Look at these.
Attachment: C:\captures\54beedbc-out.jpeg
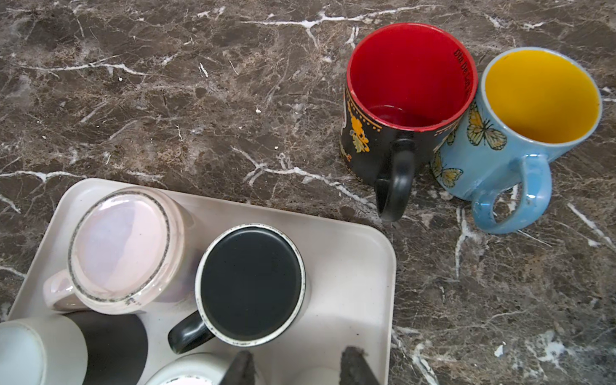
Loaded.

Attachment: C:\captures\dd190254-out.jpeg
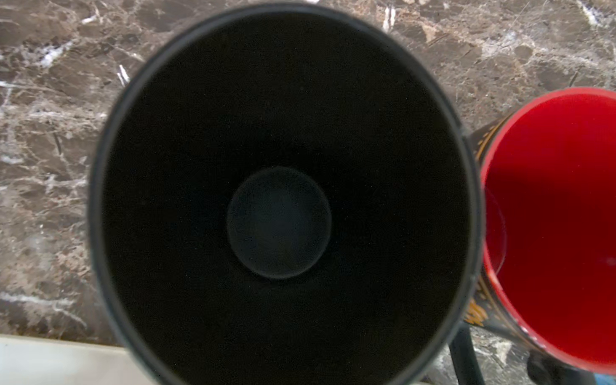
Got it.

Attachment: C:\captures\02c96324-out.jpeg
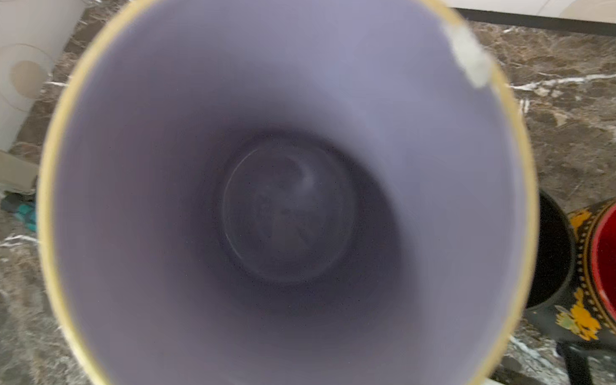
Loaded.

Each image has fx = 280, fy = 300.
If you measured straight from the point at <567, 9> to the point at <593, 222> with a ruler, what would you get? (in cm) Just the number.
31.3
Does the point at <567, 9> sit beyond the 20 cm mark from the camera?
yep
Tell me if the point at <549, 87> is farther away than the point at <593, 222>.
yep
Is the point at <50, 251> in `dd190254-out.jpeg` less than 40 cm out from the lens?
yep
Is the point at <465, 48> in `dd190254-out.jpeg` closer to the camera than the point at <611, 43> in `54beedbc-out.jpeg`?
yep
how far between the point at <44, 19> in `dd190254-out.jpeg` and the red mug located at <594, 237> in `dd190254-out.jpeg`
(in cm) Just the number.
38.8
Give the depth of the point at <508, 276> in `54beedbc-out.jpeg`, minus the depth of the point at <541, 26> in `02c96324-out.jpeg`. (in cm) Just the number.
-6.3
